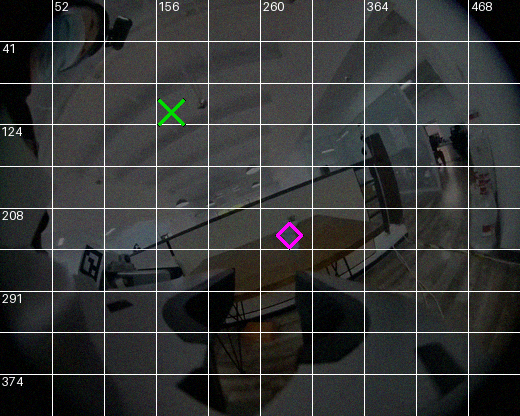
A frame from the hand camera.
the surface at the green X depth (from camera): 2.21m
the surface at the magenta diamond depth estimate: 0.51m
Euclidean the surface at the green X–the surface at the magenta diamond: 3.68m
